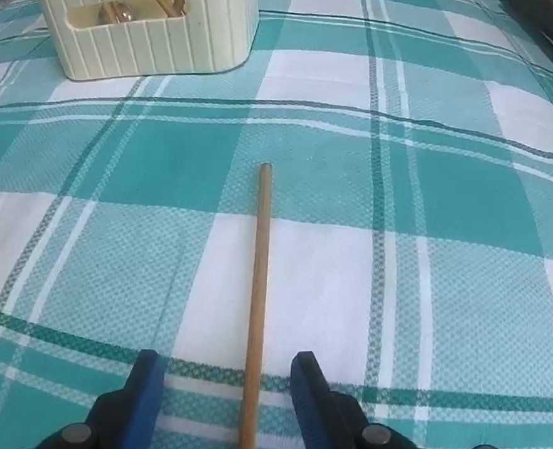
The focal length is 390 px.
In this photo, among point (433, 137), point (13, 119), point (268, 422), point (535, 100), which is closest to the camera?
point (268, 422)

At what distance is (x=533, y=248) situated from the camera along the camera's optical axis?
6.81 inches

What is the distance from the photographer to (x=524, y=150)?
22.2 cm

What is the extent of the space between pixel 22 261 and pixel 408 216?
0.193 meters

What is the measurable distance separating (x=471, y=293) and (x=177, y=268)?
0.132 meters

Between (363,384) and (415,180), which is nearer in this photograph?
(363,384)

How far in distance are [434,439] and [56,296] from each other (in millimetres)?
170

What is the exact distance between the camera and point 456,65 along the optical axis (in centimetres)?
28.5

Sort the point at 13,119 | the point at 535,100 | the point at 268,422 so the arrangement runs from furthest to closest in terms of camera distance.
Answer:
the point at 535,100 > the point at 13,119 > the point at 268,422

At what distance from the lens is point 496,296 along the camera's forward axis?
0.156 meters

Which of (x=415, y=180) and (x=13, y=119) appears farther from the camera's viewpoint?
(x=13, y=119)

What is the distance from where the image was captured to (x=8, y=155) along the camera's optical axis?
0.706 ft

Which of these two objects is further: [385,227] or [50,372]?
[385,227]

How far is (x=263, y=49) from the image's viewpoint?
0.286 metres

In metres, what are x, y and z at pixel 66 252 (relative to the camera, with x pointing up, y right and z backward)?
(-0.012, -0.101, -0.166)

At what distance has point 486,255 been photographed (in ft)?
0.557

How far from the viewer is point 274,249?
17.0cm

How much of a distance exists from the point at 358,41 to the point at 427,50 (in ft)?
0.207

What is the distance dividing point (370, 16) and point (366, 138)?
8.13 inches

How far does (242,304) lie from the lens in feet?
0.503

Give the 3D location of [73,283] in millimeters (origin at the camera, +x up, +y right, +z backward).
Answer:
(-26, -91, -156)

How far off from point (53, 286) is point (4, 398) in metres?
0.058

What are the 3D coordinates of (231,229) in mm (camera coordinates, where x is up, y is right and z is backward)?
(-2, -20, -176)
